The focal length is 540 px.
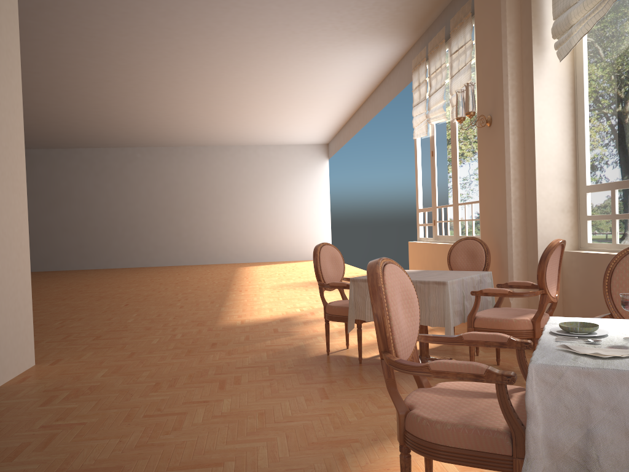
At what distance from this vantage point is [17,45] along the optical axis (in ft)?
14.6

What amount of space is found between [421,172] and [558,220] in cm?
417

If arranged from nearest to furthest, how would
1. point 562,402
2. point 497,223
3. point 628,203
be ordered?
point 562,402 → point 628,203 → point 497,223

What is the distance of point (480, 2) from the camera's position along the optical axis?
16.2 feet

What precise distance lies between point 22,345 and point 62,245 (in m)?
14.9

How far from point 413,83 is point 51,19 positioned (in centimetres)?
525

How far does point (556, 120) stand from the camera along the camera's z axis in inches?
173

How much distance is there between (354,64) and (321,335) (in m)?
6.12

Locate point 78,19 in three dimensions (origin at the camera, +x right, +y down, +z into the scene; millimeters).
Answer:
(-3187, -3019, 7369)

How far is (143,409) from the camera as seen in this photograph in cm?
328

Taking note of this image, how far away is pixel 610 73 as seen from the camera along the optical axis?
398 cm

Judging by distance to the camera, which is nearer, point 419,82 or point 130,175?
point 419,82

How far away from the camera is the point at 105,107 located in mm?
12395

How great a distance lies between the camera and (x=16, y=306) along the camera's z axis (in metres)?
4.24

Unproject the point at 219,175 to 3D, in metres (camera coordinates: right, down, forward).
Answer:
(-3.22, -2.28, 18.46)

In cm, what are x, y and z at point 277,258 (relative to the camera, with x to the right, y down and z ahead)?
(-128, 54, 1875)

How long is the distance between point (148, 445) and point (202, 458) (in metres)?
0.35

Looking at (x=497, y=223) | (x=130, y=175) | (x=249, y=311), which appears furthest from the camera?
(x=130, y=175)

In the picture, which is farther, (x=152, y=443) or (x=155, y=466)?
(x=152, y=443)

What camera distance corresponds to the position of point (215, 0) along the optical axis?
692 cm

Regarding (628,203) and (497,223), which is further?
(497,223)

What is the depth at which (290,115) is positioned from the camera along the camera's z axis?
550 inches

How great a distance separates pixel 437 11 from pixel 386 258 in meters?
6.58
